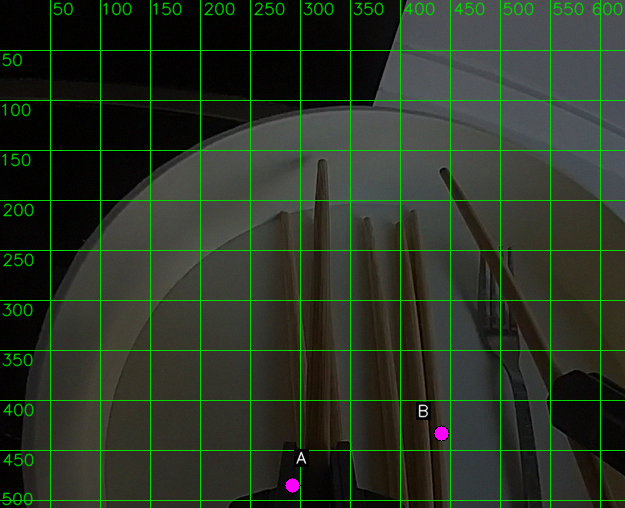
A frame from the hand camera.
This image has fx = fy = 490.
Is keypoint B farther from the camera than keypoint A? Yes
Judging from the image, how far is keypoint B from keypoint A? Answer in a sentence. I'd say 0.108 metres.
